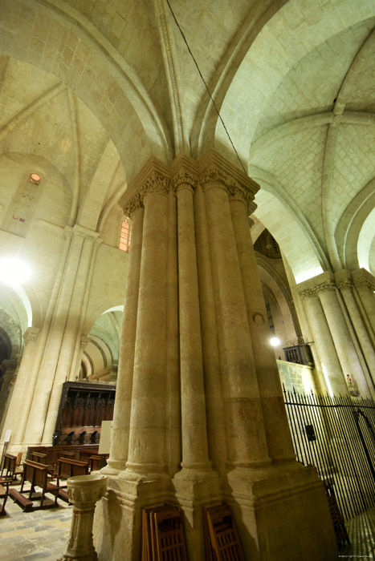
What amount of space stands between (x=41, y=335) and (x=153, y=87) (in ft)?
28.3

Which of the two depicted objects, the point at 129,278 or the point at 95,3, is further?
the point at 95,3

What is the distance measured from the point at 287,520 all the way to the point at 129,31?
8.59 meters

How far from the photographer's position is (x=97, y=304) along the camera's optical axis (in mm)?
12141

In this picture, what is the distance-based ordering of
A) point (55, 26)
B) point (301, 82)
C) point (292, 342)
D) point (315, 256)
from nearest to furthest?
1. point (55, 26)
2. point (301, 82)
3. point (315, 256)
4. point (292, 342)

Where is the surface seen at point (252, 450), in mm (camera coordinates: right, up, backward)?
(716, -1871, -3127)

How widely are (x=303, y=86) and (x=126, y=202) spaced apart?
6273 mm

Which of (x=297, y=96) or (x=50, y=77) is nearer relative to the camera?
(x=297, y=96)

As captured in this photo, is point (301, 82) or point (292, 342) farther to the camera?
point (292, 342)

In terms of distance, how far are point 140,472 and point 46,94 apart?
45.1ft

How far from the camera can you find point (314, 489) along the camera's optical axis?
10.8 ft

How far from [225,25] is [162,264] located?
5.37 meters

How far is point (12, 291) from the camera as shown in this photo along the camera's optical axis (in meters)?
12.9

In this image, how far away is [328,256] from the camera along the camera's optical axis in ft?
36.1

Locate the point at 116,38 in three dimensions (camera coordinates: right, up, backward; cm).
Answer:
(-151, 510, -598)

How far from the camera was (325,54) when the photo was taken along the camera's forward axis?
7.38 meters

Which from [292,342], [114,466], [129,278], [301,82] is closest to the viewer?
[114,466]

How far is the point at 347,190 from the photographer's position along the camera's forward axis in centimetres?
1063

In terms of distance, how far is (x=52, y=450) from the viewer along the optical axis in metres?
7.92

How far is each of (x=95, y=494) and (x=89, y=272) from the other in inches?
401

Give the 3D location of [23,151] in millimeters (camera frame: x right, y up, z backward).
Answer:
(-7420, 5874, -12859)

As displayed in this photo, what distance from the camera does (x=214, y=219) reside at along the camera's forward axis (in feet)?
14.9

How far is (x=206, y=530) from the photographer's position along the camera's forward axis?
2.68 metres
